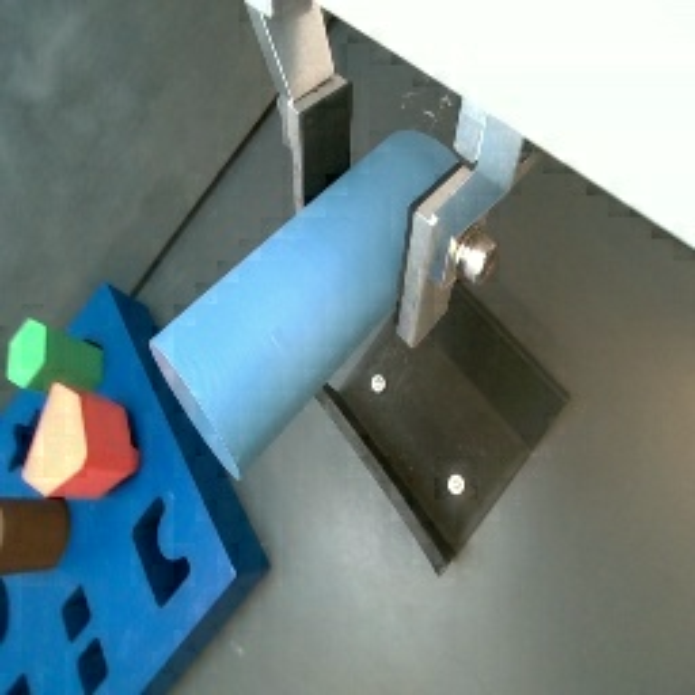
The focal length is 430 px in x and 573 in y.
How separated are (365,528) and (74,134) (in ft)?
1.150

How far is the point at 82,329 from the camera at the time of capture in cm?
36.6

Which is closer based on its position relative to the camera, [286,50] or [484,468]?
[286,50]

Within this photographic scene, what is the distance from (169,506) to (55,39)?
30.2 cm

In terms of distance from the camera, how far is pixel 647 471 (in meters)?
0.257

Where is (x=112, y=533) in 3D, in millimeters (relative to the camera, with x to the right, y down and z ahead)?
(-169, 102, 314)

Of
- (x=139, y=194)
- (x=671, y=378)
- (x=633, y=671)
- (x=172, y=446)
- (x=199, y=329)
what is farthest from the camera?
(x=139, y=194)

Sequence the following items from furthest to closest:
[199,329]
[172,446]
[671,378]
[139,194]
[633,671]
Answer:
[139,194] > [172,446] > [671,378] > [633,671] > [199,329]

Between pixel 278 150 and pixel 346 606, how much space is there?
301 mm

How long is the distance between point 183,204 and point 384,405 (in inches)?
9.73

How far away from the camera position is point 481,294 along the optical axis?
311 millimetres

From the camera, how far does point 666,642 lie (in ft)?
0.781

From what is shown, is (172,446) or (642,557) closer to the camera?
(642,557)

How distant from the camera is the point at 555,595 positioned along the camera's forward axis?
259mm

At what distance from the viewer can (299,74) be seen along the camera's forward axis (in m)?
0.143

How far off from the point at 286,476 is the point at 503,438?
16.1 cm

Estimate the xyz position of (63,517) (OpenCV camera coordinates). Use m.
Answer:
(-0.213, 0.097, 0.325)

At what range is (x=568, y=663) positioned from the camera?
250 millimetres

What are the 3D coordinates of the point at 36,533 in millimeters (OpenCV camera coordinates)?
(-218, 99, 303)

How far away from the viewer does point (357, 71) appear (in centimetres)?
38.9

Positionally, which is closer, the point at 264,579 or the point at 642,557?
the point at 642,557

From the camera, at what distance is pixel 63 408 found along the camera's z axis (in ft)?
0.935

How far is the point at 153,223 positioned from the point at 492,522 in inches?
13.89
